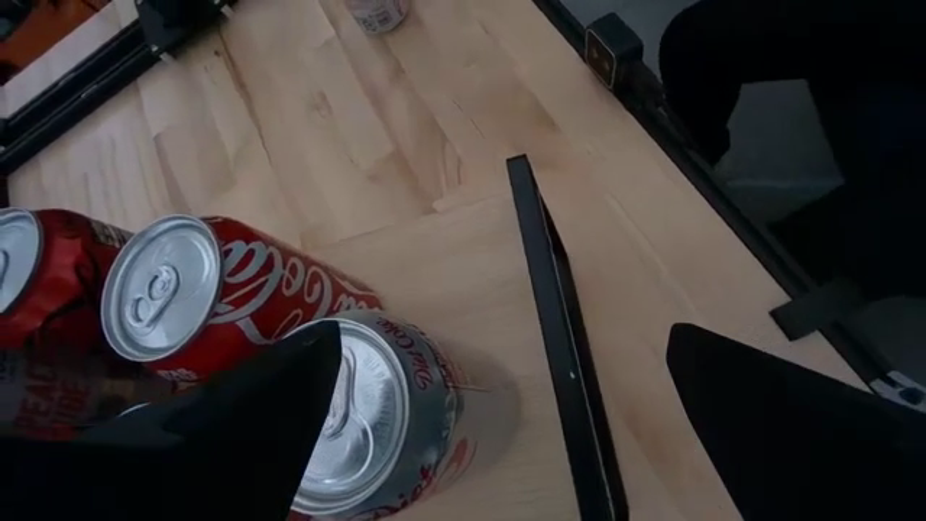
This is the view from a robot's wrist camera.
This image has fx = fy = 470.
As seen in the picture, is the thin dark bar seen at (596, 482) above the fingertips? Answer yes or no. No.
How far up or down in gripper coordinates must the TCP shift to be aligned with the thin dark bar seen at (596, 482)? Shift 92 millimeters down.
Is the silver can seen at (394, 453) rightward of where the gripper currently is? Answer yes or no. No
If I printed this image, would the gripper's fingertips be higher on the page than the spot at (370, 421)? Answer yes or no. Yes.
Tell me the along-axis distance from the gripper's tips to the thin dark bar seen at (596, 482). 51 millimeters forward.
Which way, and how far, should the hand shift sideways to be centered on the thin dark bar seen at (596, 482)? Maybe 43 millimeters to the right.
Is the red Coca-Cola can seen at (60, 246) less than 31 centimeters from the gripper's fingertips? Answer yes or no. Yes
